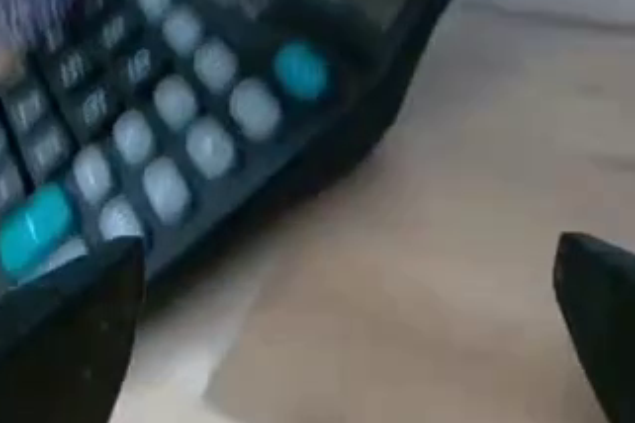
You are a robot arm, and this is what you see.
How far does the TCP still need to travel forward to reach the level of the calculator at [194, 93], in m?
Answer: 0.051 metres in the pointing direction.
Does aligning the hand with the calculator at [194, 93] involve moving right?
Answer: no
